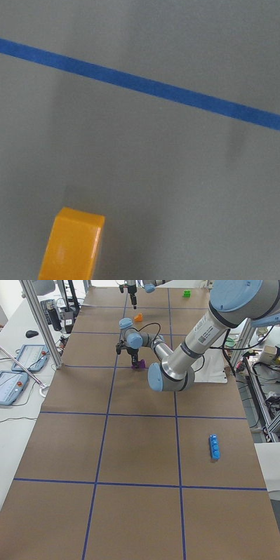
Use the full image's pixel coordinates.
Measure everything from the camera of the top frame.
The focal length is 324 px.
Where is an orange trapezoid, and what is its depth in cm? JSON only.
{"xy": [71, 248], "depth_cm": 20.8}
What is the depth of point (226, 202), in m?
0.222
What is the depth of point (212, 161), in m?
0.221
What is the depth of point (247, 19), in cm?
21.1
